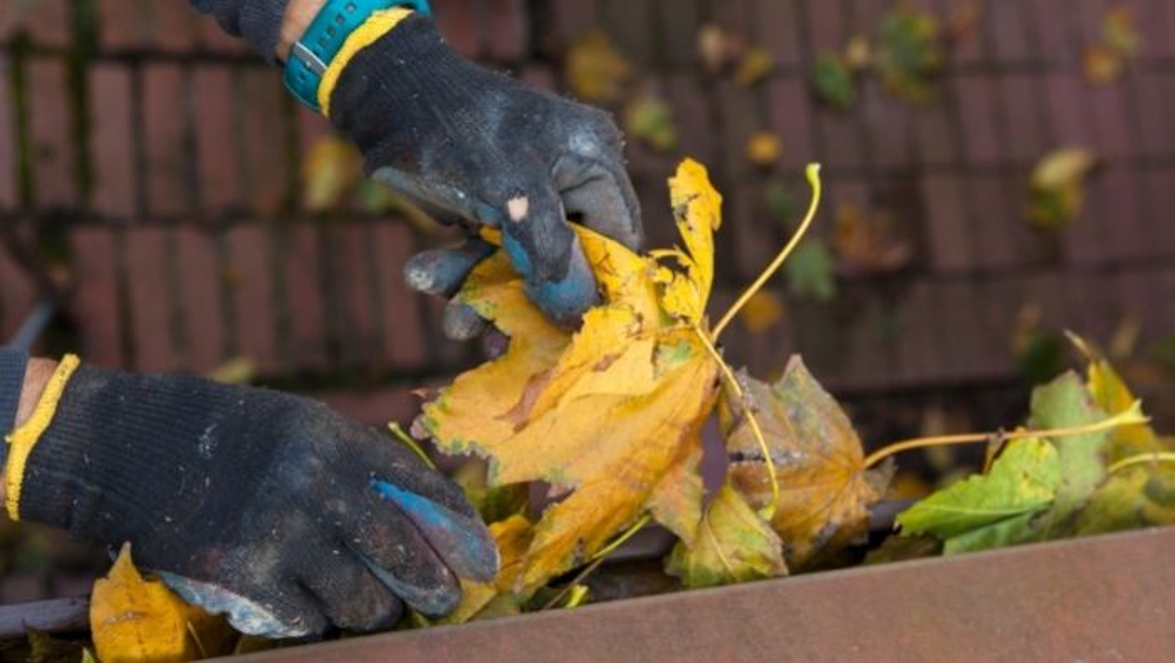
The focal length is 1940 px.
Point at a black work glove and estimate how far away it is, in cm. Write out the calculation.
Pixel: (255, 501)
Opposite edges: (37, 440), (494, 571)
Size in the image = √((494 - 37)² + (571 - 440)²) = 475 px
Real size ≈ 18.2 cm
Depth = focal length × real size / size in the image = 1940 × 18.2 / 475 = 74.3 cm
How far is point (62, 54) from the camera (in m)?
1.176
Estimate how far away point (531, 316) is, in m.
0.780
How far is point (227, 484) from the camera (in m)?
0.750
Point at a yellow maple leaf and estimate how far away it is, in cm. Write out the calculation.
Pixel: (596, 390)
Opposite edges: (516, 588), (694, 161)
Size in the image = √((694 - 516)² + (588 - 161)²) = 463 px
Real size ≈ 17.7 cm
Depth = focal length × real size / size in the image = 1940 × 17.7 / 463 = 74.2 cm
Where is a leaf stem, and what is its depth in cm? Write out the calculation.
Pixel: (1013, 435)
Opposite edges: (865, 459), (1147, 418)
Size in the image = √((1147 - 865)² + (459 - 418)²) = 285 px
Real size ≈ 11.6 cm
Depth = focal length × real size / size in the image = 1940 × 11.6 / 285 = 79.0 cm
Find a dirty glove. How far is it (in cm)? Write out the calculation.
Pixel: (484, 160)
Opposite edges: (343, 49), (635, 247)
Size in the image = √((635 - 343)² + (247 - 49)²) = 353 px
Real size ≈ 14.7 cm
Depth = focal length × real size / size in the image = 1940 × 14.7 / 353 = 80.8 cm
